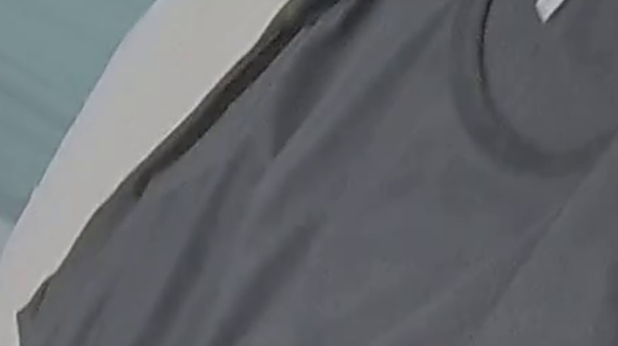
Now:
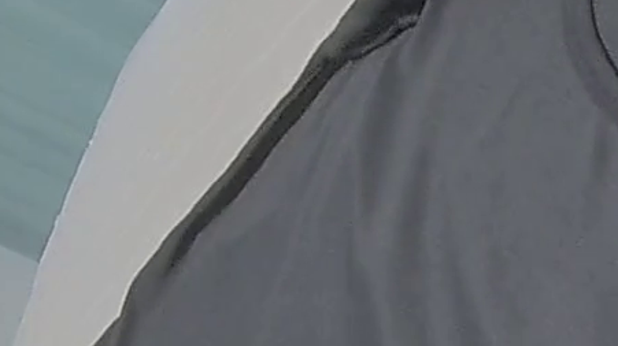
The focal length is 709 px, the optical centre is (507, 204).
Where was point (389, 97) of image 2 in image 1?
[321, 67]
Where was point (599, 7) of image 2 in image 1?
[496, 3]
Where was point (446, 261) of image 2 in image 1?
[322, 251]
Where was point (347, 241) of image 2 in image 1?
[247, 225]
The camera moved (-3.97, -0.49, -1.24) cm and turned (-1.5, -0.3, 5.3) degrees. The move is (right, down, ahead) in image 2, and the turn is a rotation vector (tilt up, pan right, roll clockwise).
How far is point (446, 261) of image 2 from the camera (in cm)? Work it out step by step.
Same point in image 1: (322, 251)
Lens distortion: small
Without the rotation = (322, 251) rotated by (1.5, 0.3, -5.3) degrees = (331, 249)
Disparity in x = 331 - 446 = -115 px
Pixels from centre = 331 - 507 = -176 px
Depth = (focal length × move right - pixels from centre × move ahead) / disparity = (709 × (-3.97) - (-176) × (-1.24)) / (-115) = (-2814.73 - 218.24) / (-115) = -3032.97 / (-115) = 26.4 cm
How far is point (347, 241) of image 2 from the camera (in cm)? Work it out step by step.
Same point in image 1: (247, 225)
Lens distortion: too large to triangulate
Depth by eye ≈ 31.3 cm
